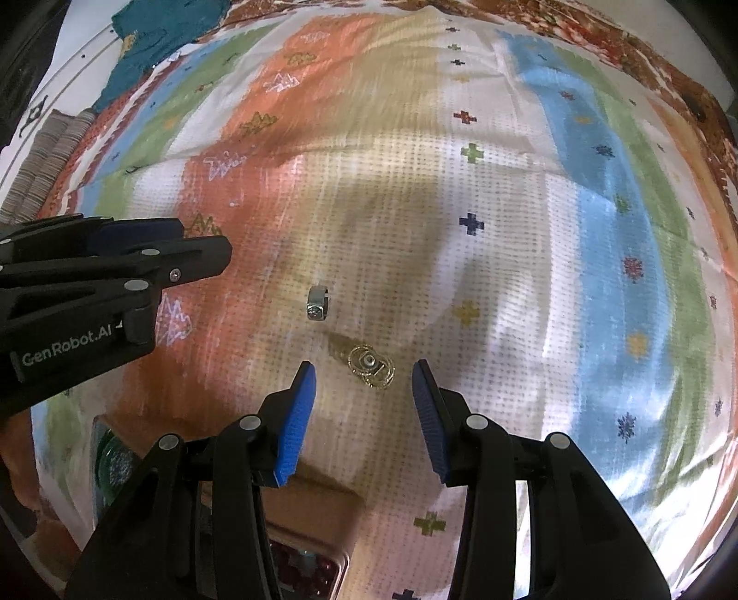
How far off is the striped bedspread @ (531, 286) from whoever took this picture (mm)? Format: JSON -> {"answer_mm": 147}
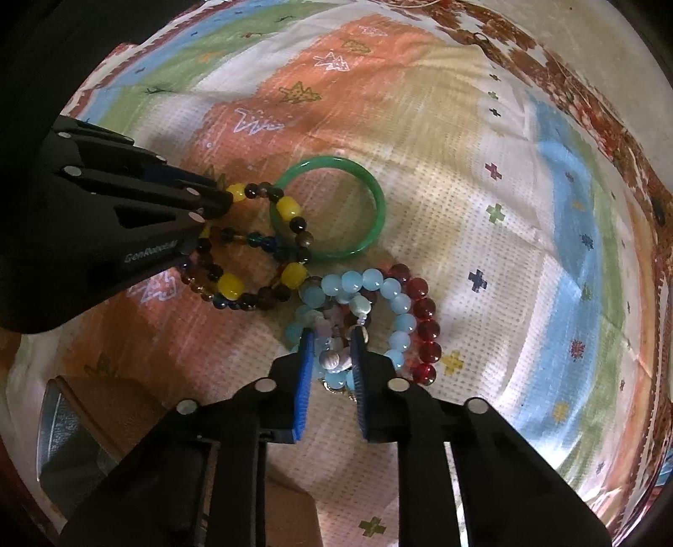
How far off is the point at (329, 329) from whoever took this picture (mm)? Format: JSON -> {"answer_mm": 129}
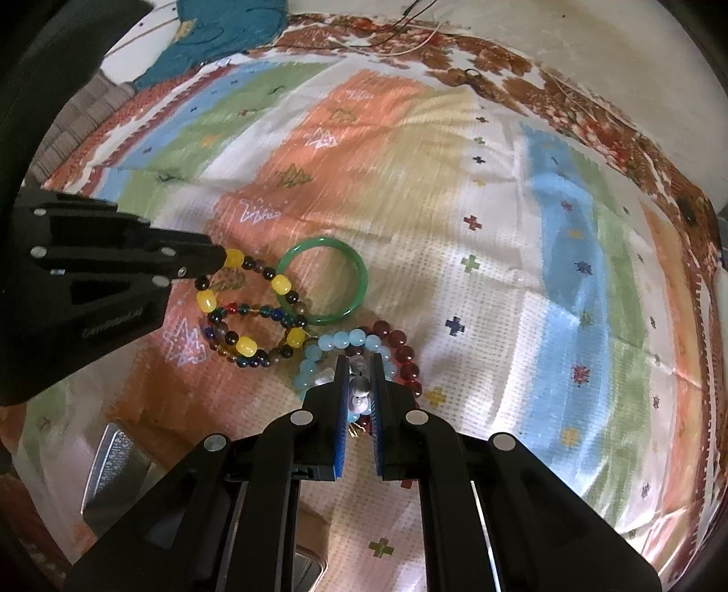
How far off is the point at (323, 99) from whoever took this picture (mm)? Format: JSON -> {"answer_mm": 331}
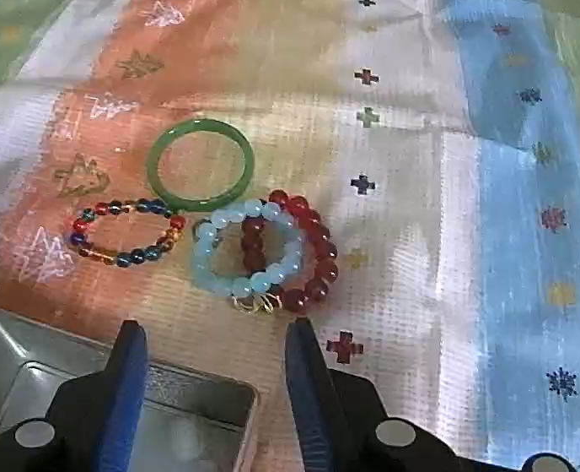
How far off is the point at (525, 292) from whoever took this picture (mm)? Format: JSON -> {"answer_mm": 305}
